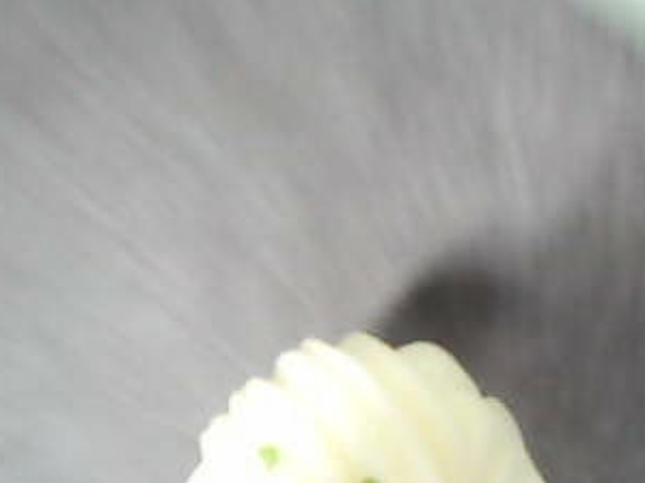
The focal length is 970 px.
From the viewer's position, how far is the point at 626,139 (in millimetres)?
162

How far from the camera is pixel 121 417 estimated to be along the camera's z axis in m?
0.180

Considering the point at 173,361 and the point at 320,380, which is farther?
the point at 173,361

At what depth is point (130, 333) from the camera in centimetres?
17.9

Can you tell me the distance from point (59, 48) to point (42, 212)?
2.9cm

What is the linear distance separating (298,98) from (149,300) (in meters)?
0.045

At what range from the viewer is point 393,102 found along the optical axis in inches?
6.63

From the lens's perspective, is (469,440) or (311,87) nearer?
(469,440)

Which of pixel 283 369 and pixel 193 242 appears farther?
pixel 193 242

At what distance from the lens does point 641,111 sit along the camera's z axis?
16.1cm

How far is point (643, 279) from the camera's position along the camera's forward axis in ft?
0.535

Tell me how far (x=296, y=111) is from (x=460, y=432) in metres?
0.073

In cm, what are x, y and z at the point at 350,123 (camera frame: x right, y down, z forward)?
(0.5, -2.0, 17.0)

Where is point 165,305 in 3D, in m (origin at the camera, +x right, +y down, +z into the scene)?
(-0.029, 0.012, 0.177)

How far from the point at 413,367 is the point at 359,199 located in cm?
5.1

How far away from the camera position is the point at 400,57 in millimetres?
168

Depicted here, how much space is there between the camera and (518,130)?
165mm

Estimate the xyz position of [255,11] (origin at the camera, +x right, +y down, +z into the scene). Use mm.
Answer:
(-11, -39, 171)

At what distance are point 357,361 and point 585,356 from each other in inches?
2.26

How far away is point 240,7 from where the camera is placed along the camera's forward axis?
0.171 meters

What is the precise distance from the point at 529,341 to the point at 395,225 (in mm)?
31
